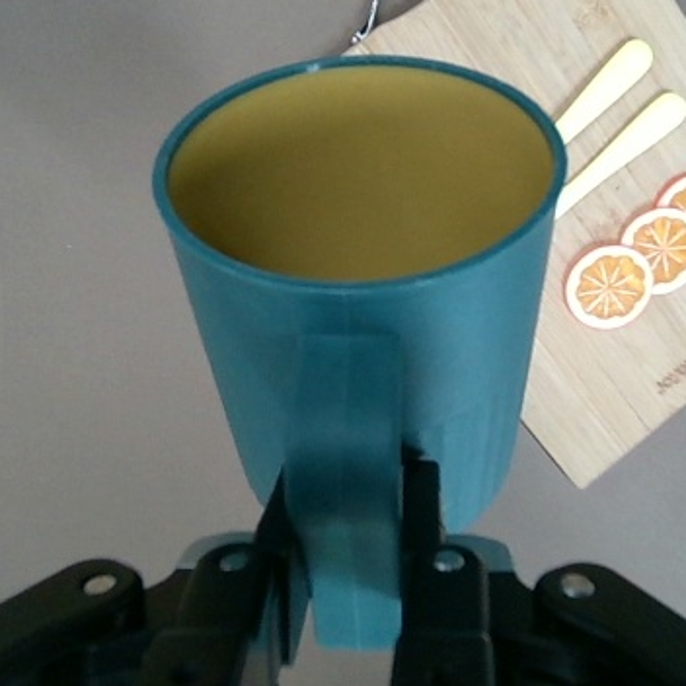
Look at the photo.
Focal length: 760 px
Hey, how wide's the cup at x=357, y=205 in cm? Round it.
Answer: 7
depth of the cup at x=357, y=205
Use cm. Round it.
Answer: 18
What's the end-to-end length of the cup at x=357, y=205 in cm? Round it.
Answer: 11
